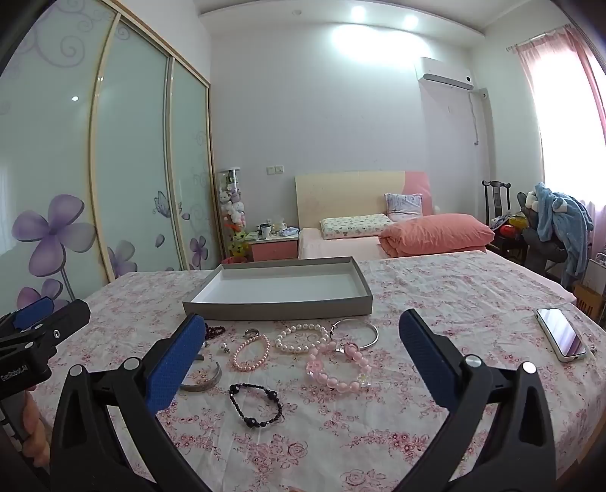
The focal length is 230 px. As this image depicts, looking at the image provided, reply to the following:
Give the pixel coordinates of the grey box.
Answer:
[278, 302]

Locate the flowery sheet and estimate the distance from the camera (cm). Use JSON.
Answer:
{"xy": [435, 295], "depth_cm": 38.1}

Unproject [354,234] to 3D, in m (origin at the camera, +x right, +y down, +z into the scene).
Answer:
(0.445, -0.093, 1.964)

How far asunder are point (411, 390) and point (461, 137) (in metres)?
3.126

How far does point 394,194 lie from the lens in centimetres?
223.7

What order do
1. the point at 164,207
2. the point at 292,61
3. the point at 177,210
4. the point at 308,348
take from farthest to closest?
1. the point at 292,61
2. the point at 177,210
3. the point at 164,207
4. the point at 308,348

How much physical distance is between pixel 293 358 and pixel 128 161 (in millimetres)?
1434

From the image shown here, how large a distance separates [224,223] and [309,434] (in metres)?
2.349

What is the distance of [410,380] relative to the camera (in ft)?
0.686

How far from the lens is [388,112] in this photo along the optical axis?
7.102 feet

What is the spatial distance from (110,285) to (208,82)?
8.318 feet

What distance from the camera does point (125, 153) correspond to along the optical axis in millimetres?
1003

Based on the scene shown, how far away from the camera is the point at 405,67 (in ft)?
6.537

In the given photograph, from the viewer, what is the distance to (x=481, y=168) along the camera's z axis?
2279 mm

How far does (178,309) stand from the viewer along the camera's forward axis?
414mm

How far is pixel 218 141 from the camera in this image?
7.427 feet

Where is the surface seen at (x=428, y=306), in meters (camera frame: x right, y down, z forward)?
(0.216, 0.104, 0.352)

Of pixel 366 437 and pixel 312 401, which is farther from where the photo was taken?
pixel 312 401

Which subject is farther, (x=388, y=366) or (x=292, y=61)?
(x=292, y=61)
